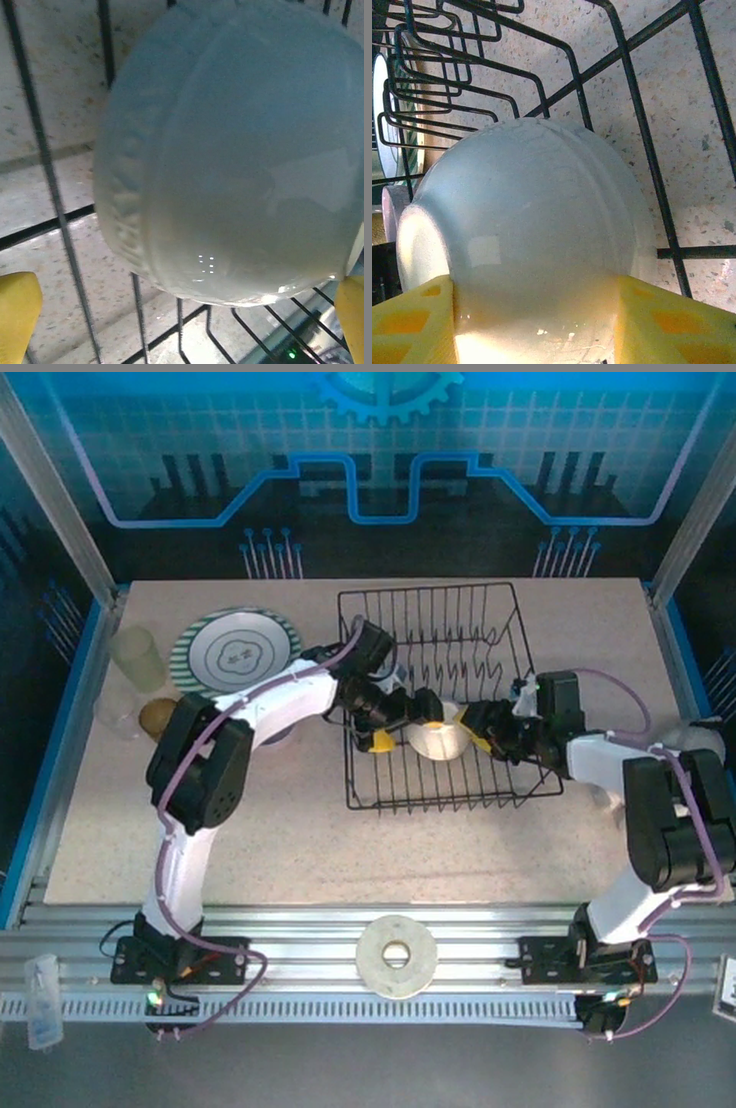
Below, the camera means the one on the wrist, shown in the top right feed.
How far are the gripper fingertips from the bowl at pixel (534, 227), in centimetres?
The fingertips are 2.4cm from the bowl at pixel (534, 227).
